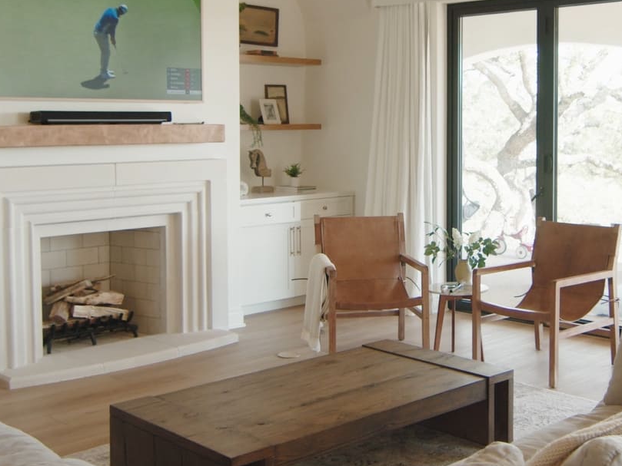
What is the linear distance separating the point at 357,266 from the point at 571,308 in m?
1.22

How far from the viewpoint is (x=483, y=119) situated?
629cm

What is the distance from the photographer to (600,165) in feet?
18.5

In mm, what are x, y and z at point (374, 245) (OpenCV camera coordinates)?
(365, 68, 5336)

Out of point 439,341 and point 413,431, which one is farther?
point 439,341

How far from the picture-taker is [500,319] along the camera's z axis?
20.6ft

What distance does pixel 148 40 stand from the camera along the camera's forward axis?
217 inches

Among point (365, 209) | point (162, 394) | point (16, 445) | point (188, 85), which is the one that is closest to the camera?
point (16, 445)

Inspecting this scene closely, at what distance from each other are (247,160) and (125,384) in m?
2.45

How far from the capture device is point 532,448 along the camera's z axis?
104 inches

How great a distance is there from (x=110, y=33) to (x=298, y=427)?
10.2 ft

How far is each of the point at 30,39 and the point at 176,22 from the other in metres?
0.90

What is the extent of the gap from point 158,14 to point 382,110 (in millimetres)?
1787

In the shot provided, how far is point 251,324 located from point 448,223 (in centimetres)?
152

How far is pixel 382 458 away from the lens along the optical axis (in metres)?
3.71

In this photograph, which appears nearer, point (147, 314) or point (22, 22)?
point (22, 22)

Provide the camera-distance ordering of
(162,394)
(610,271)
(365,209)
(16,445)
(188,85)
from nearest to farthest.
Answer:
(16,445)
(162,394)
(610,271)
(188,85)
(365,209)

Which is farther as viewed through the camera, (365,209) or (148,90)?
(365,209)

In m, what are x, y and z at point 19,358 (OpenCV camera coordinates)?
(-1.53, 0.65, 5.13)

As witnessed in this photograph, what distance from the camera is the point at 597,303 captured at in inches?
189

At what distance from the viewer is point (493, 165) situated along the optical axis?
247 inches

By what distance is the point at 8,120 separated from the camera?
506 cm

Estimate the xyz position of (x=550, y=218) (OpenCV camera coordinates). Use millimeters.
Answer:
(1567, -94, 5992)
